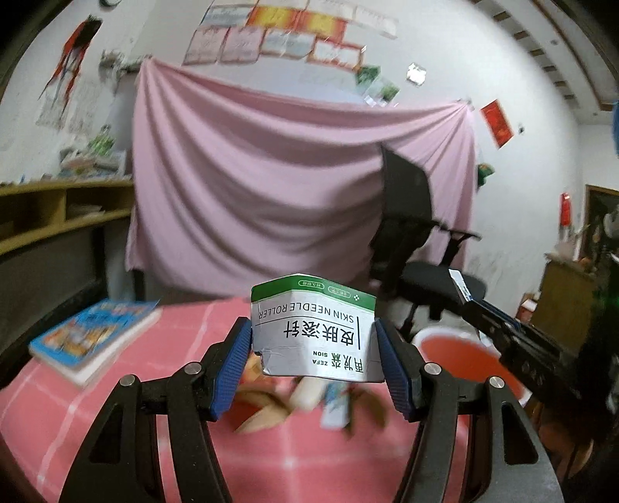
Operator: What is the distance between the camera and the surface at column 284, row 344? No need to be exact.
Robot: approx. 10 cm
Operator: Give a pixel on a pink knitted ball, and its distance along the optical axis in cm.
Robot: not in view
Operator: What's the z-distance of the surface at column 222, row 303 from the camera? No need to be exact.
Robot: approx. 38 cm
